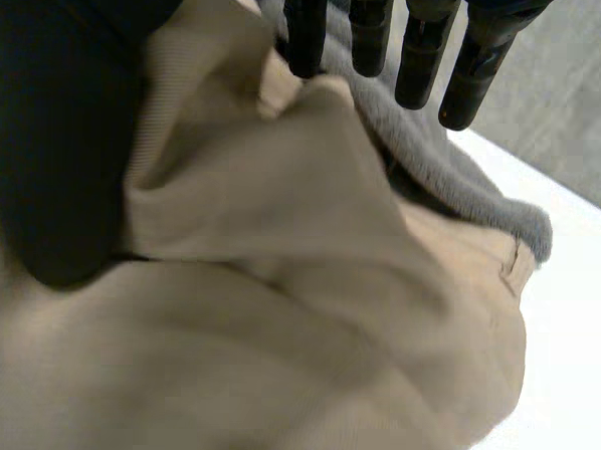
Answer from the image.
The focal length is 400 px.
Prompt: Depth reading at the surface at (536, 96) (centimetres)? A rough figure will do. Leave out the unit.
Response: 58

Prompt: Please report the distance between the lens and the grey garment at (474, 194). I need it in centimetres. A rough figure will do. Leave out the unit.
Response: 28

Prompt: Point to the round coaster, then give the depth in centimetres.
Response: no round coaster visible

